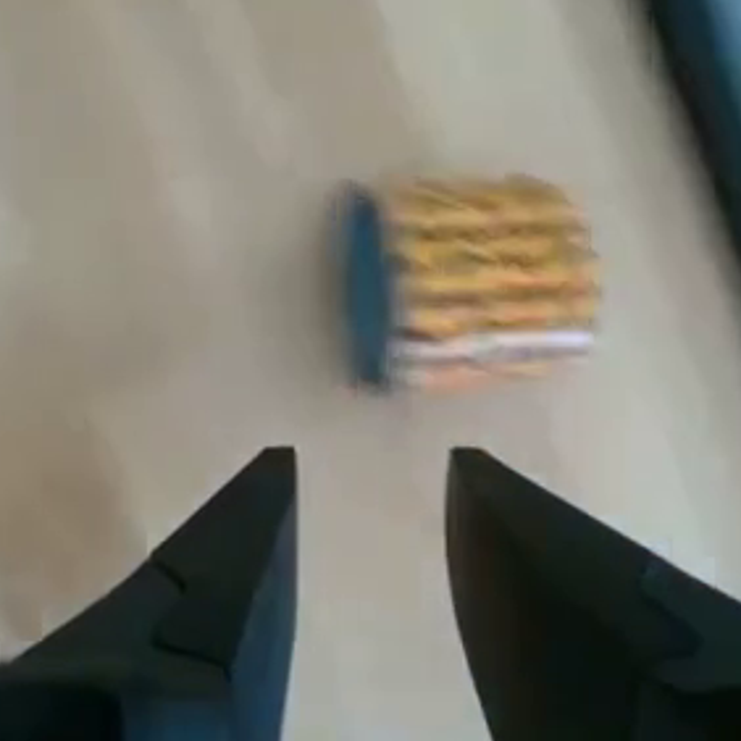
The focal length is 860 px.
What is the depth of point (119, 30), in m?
0.269
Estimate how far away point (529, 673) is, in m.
0.084
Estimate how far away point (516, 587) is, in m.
0.085
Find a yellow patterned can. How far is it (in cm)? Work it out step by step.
Pixel: (471, 264)
Edge pixels: (472, 179), (472, 382)
Size in pixels = 382 − 179 = 203 px
Physical size ≈ 5.9 cm
Distance from the camera = focal length × physical size ÷ size in pixels = 860 × 5.9 ÷ 203 = 25.0 cm
